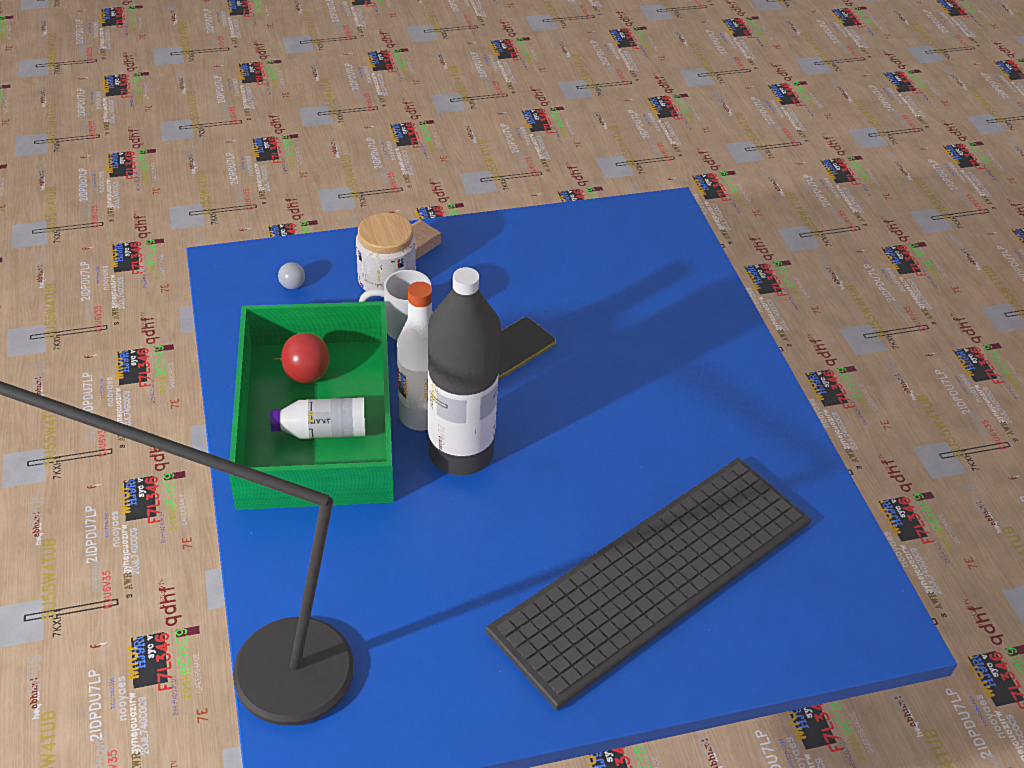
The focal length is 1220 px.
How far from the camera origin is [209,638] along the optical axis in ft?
7.42

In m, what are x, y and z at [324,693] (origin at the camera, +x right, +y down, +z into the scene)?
(-0.209, 0.345, 1.356)

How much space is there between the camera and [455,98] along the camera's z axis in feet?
11.54

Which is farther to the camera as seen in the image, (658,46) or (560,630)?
(658,46)

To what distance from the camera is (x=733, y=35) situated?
151.01 inches

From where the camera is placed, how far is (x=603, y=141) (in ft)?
11.18

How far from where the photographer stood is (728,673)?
1418 mm

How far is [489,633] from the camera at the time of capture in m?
1.43

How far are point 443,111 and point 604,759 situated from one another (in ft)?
6.54

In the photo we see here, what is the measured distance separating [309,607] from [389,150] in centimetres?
223.9

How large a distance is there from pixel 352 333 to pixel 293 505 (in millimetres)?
304

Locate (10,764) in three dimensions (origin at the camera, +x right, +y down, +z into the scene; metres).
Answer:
(-0.856, 0.650, 2.076)

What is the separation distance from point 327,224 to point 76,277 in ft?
2.04

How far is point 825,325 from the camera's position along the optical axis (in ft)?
9.62

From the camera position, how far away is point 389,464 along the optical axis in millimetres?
1513

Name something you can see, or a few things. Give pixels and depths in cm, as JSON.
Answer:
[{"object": "jar", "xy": [384, 249], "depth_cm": 176.2}]

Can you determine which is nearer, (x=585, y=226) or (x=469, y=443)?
(x=469, y=443)

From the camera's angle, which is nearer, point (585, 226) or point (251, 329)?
point (251, 329)
